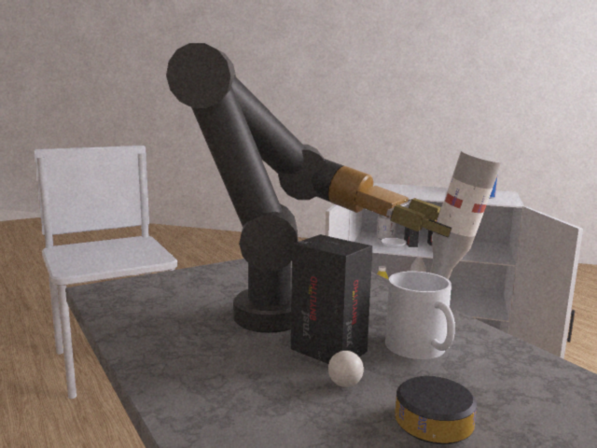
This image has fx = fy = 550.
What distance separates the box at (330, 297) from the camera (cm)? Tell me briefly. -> About 70.6 centimeters from the camera.
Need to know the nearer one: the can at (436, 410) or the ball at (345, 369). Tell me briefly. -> The can is nearer.
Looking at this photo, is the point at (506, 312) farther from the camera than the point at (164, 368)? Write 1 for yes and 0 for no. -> 1
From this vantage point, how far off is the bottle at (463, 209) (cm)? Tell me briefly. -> Roughly 80.2 centimeters.
